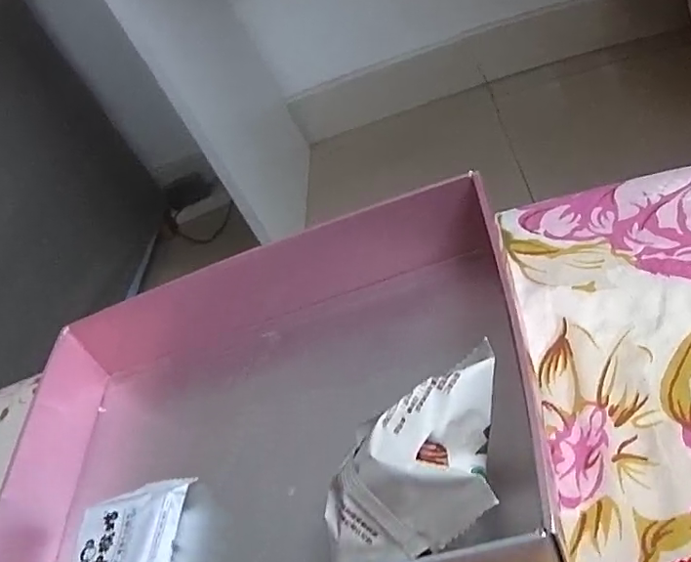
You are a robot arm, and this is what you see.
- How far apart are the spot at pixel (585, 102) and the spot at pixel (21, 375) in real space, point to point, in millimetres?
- The spot at pixel (585, 102) and the spot at pixel (21, 375) sit about 878 millimetres from each other.
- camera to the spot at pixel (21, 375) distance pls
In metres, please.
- In this image, the depth of the spot at pixel (21, 375) is roughly 0.773 metres.
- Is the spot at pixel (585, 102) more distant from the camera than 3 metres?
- Nope
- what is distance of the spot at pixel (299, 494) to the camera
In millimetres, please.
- Relative to the camera, the spot at pixel (299, 494) sits at a depth of 300 millimetres.
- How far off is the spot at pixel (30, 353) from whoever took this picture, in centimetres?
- The spot at pixel (30, 353) sits 79.8 centimetres from the camera.
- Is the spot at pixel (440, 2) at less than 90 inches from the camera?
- Yep
